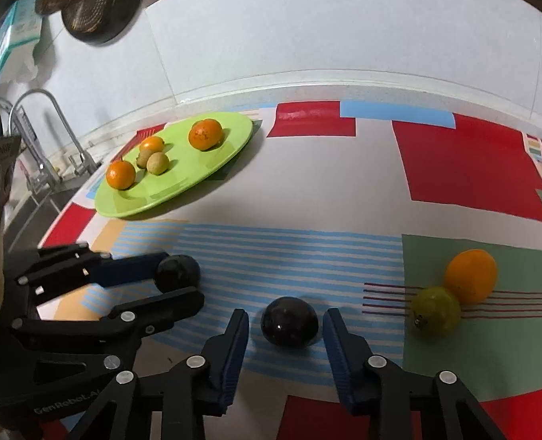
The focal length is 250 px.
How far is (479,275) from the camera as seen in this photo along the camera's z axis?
9.0cm

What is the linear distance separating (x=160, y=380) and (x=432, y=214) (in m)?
0.192

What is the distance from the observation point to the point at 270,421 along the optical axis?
0.285ft

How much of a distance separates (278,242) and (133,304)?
0.100 meters

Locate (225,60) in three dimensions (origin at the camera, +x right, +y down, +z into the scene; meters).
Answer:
(-0.069, -0.237, 0.303)

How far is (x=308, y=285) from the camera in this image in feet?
0.449

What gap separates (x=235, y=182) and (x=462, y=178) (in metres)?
0.215

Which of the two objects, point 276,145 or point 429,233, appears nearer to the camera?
point 429,233

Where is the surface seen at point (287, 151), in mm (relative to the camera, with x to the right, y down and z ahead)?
(16, -71, 248)

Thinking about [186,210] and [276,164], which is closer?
[186,210]

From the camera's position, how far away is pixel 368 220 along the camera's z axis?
16.3cm

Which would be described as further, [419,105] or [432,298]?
[419,105]

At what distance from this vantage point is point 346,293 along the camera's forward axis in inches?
5.04

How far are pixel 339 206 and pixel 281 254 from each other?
0.058 metres

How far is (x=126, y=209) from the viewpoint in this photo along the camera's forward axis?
0.212 m

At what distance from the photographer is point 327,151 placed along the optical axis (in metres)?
0.235

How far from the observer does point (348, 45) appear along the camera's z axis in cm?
24.5
